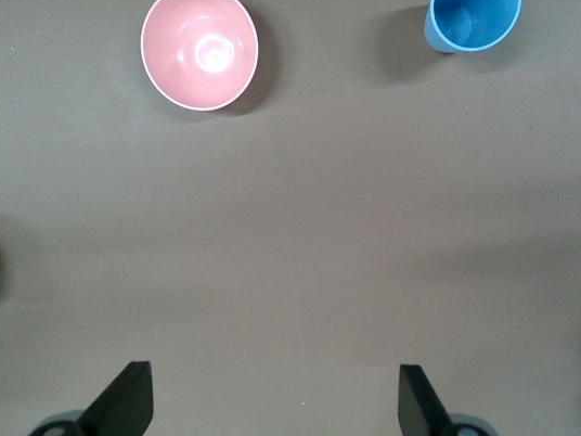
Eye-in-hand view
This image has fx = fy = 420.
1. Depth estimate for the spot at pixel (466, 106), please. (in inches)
19.8
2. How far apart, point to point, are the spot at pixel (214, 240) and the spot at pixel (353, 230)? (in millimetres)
191
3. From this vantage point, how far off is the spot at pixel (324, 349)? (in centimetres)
60.1
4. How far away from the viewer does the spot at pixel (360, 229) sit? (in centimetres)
55.4
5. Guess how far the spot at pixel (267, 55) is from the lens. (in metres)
0.518
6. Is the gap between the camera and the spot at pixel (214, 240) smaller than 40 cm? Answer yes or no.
No
